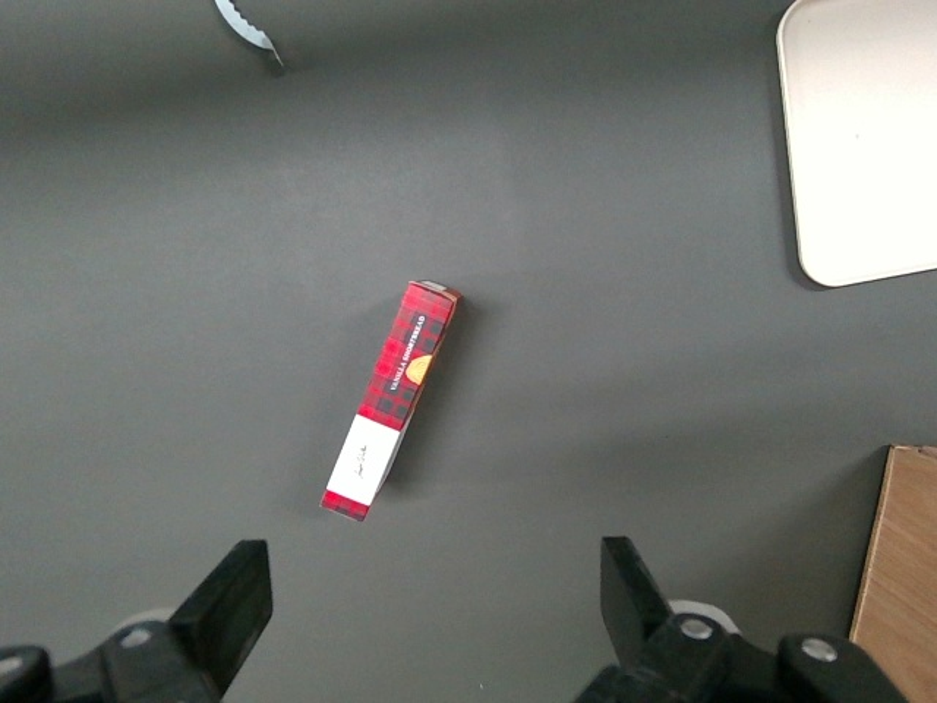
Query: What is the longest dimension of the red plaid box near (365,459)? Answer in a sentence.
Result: The longest visible dimension of the red plaid box near (365,459) is 218 mm.
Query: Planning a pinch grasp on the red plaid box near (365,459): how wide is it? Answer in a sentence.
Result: The red plaid box near (365,459) is roughly 44 mm across.
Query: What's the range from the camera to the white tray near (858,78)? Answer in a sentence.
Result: From where the picture was taken, the white tray near (858,78) is about 521 mm away.
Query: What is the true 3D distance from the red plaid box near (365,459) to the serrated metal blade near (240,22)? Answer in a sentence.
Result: Going straight from the red plaid box near (365,459) to the serrated metal blade near (240,22) covers 412 mm.
